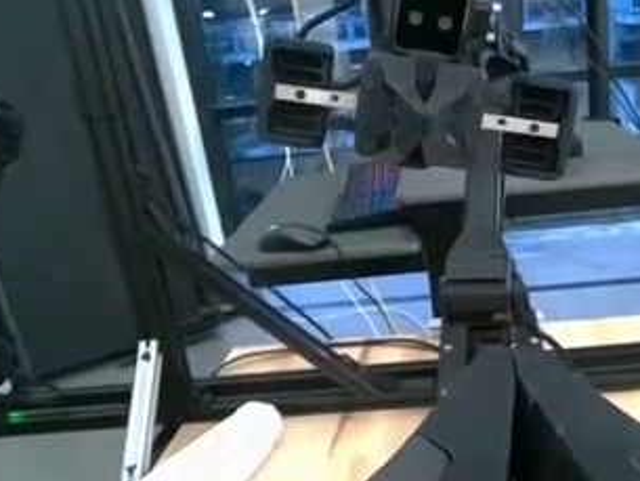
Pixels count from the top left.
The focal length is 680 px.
In camera coordinates, the point at (382, 395) has a depth of 748 mm.
Measured in 3D, the distance from the point at (630, 156) to the point at (382, 395) is 678 mm.
In the real scene, the point at (578, 471) and the point at (64, 137) are separated by 3217 mm, point to point.
Checking the point at (64, 137) against the point at (147, 324), the farther from the camera turns out to be the point at (64, 137).
The range from the camera to the point at (578, 471) is 64 mm.
The distance from the camera to the point at (288, 108) is 414 mm.
The point at (147, 225) appears at a camera distance of 737 mm.
